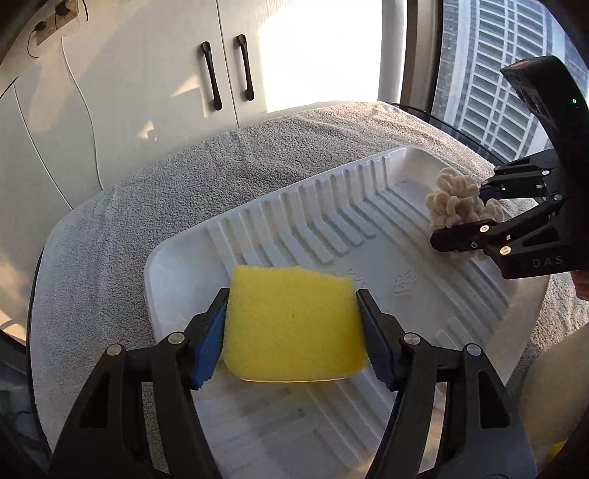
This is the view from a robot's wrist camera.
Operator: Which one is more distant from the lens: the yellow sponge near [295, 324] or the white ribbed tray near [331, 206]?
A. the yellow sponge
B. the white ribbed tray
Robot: B. the white ribbed tray
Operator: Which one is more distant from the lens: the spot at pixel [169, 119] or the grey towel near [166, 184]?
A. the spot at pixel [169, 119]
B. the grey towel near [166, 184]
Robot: A. the spot at pixel [169, 119]
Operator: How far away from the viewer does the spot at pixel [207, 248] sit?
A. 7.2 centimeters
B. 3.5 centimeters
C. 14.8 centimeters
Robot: C. 14.8 centimeters
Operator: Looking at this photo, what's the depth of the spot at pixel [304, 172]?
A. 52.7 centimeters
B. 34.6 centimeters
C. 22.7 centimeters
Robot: C. 22.7 centimeters
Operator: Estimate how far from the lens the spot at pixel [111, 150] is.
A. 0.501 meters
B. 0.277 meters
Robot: B. 0.277 meters
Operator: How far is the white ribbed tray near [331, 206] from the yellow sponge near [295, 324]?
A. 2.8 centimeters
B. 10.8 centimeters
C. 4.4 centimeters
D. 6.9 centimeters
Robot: B. 10.8 centimeters
